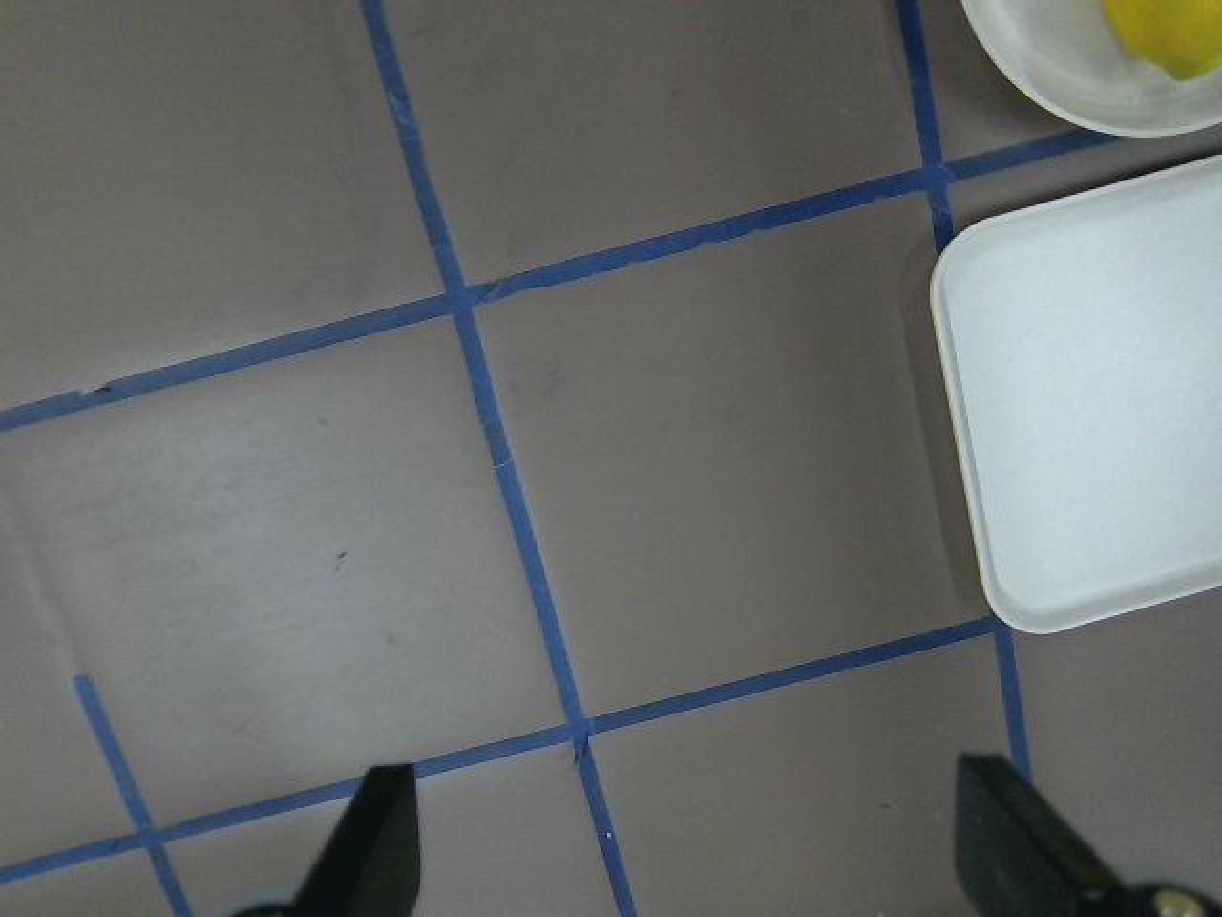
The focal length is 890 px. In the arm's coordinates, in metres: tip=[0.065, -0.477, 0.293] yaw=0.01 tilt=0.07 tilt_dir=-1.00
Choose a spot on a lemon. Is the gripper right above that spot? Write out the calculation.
Lemon: at (1173, 33)
Going straight down, the gripper lands at: (617, 471)
Error right in the picture ≈ 0.243 m
Error up in the picture ≈ 0.197 m
Picture right, in the arm's axes = (cos(yaw), sin(yaw)) = (cos(0.01), sin(0.01)) = (1.000, 0.010)
Picture up, in the arm's axes = (-sin(yaw), cos(yaw)) = (-0.010, 1.000)
Move = error right × picture right + error up × picture up = 0.243 × (1.000, 0.010) + 0.197 × (-0.010, 1.000) = (0.241, 0.199) m
Target = tip + move = (0.065, -0.477) + (0.241, 0.199) = (0.306, -0.278) m
Distance to move = √(0.241² + 0.199²) = 0.313 m
Lined up (within 0.02 m)? 0.313 ≥ 0.02, so no
